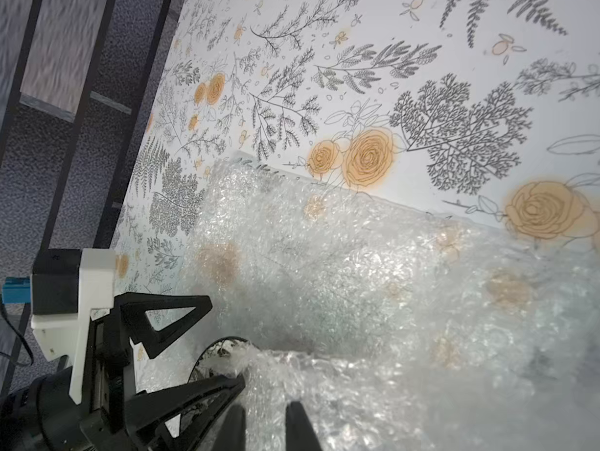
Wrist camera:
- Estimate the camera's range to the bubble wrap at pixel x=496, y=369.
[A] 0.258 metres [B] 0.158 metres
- B
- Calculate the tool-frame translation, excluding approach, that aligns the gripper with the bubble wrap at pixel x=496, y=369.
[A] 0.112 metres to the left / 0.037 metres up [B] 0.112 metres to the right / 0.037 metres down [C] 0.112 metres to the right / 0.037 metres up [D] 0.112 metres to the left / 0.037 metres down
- B
